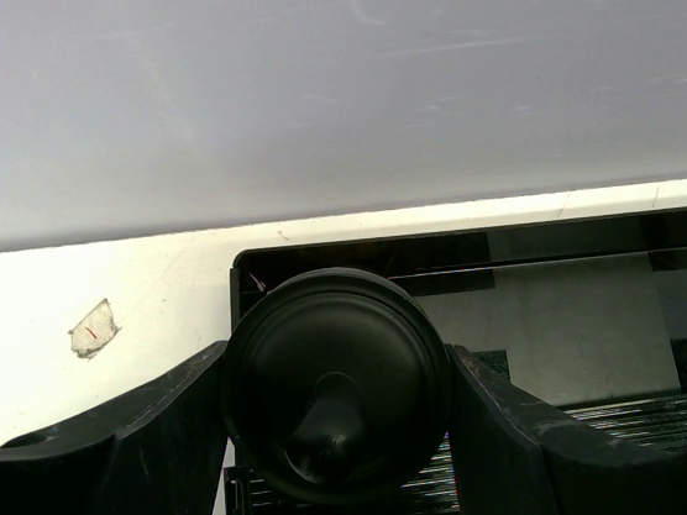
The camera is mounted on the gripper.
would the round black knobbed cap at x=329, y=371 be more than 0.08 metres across nope
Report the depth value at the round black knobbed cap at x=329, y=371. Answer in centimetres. Close to 11.7 centimetres.
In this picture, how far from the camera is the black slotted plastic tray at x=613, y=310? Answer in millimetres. It's roughly 240 millimetres from the lens.
